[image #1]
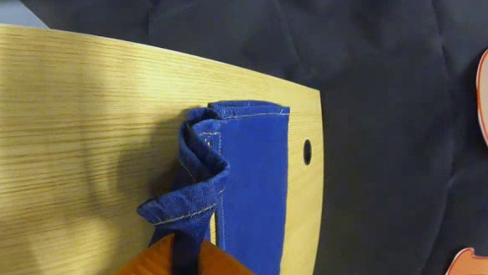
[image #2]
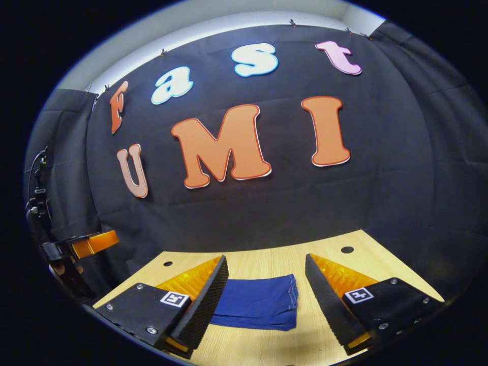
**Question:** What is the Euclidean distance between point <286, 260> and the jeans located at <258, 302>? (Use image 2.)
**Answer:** Close to 24.4 cm.

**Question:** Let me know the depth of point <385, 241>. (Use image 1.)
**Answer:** 65.5 cm, roughly.

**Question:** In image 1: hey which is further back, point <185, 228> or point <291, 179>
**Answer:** It's point <291, 179>.

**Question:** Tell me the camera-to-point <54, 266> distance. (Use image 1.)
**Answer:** I'd say 13.6 cm.

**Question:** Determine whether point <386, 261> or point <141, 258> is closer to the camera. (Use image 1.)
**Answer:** That's point <141, 258>.

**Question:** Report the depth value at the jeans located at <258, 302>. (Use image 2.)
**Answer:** Its depth is about 33.6 cm.

